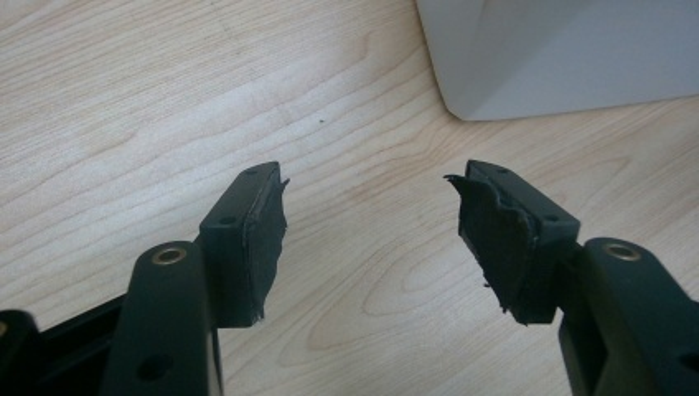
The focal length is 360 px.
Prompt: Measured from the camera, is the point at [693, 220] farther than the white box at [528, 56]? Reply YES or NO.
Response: YES

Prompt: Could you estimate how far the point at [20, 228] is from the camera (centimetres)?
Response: 16.4

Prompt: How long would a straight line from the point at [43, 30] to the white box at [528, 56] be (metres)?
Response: 0.233

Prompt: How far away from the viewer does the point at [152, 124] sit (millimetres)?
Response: 179

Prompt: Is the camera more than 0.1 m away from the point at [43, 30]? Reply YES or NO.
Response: YES

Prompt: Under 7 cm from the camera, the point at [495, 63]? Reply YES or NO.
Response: NO

